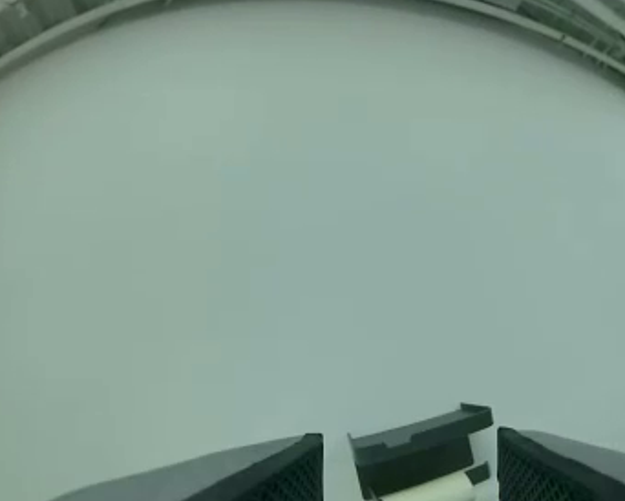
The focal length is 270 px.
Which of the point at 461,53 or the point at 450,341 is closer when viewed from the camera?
the point at 450,341

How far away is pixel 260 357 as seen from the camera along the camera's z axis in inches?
14.30

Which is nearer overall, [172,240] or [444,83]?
[172,240]

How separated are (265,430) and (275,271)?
0.220 meters

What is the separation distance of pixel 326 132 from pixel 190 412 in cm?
53.3

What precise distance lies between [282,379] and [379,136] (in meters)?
0.488

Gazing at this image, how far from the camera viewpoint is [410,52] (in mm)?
744

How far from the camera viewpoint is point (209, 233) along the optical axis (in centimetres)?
45.4

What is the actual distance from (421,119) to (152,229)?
1.906ft

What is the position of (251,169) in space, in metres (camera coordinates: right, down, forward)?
(-0.112, -0.145, 0.515)

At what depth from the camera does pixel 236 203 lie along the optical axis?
0.478 m

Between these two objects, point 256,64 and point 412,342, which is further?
point 256,64

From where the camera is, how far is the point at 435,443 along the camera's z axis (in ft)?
0.744

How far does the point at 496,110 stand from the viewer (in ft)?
2.057

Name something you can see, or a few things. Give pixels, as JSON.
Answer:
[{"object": "holder", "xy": [421, 448]}]

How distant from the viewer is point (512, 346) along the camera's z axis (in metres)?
0.342

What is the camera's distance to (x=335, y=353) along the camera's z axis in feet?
1.178

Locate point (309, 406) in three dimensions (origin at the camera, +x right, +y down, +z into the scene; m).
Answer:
(-0.013, 0.201, 0.330)
